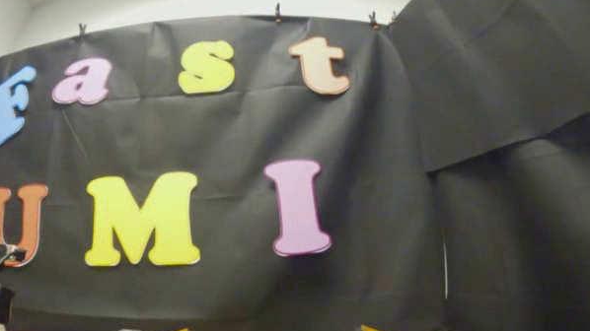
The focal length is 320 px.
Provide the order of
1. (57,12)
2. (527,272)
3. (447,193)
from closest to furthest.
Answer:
(527,272) < (447,193) < (57,12)

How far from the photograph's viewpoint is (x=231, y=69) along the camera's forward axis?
3.288 ft

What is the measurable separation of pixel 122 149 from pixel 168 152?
14.7cm

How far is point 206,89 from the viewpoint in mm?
963

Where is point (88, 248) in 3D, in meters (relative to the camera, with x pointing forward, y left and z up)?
(0.730, 0.584, -0.249)

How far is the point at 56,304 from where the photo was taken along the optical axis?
64.6 centimetres

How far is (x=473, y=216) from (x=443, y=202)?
0.135 meters

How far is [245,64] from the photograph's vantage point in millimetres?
1021

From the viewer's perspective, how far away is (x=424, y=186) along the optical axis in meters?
0.947

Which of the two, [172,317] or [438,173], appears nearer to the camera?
[172,317]

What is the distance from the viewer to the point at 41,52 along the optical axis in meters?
0.914

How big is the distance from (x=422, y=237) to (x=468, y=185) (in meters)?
0.230

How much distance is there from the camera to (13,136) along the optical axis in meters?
0.783

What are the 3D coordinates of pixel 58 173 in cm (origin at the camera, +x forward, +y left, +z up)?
(78.4, 72.4, 0.0)

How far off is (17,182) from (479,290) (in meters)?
1.449

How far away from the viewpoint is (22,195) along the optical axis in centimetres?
73.1

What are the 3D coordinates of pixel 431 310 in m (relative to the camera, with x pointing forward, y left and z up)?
(0.813, -0.433, -0.484)

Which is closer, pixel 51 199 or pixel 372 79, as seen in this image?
pixel 51 199

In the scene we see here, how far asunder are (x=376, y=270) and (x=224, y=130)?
645mm

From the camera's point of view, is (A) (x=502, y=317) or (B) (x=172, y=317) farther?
(B) (x=172, y=317)

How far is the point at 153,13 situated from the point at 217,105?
0.804m

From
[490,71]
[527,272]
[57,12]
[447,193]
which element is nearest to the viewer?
[527,272]

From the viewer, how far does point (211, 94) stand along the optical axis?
96.0 centimetres
